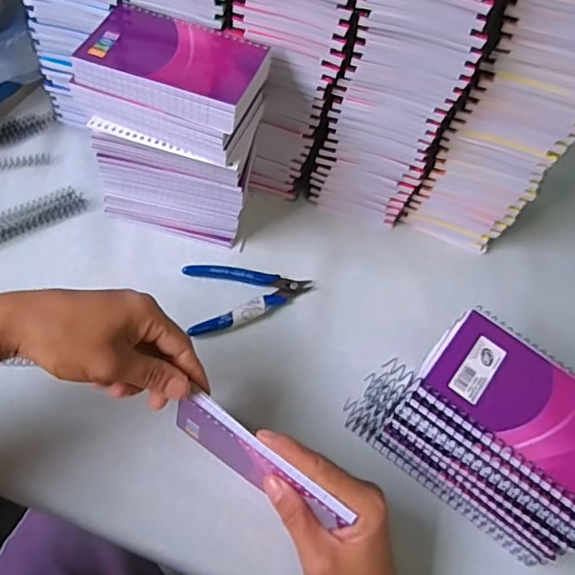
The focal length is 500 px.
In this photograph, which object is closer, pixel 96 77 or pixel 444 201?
pixel 96 77

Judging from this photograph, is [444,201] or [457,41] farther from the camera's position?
[444,201]

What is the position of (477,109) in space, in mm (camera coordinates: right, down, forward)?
(153, -149, 435)

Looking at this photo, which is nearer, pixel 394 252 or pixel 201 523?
pixel 201 523

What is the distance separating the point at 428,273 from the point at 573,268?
15.7 centimetres

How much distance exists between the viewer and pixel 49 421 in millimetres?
380

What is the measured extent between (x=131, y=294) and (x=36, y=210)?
230mm

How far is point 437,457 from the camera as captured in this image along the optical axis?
15.31 inches

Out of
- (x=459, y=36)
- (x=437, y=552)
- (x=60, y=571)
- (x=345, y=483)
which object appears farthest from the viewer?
(x=60, y=571)

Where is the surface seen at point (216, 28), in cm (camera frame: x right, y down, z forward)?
(-5.8, -20.9, 38.5)

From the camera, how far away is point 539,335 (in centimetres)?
52.1

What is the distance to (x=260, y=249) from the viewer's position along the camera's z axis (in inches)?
19.84

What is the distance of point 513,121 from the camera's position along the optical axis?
43.7 cm

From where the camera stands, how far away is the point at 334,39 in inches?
14.99

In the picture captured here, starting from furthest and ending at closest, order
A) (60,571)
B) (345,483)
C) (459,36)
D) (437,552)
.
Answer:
1. (60,571)
2. (437,552)
3. (459,36)
4. (345,483)

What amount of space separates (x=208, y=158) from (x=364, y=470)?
27.1cm

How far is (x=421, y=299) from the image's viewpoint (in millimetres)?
508

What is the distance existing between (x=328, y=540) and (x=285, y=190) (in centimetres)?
33.0

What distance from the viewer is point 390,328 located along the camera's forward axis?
1.592ft

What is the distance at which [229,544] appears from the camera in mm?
366

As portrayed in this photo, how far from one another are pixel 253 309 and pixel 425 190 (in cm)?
21.0

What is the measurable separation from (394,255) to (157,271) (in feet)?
0.780

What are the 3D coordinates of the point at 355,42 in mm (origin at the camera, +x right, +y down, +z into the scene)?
(49, -188, 383)
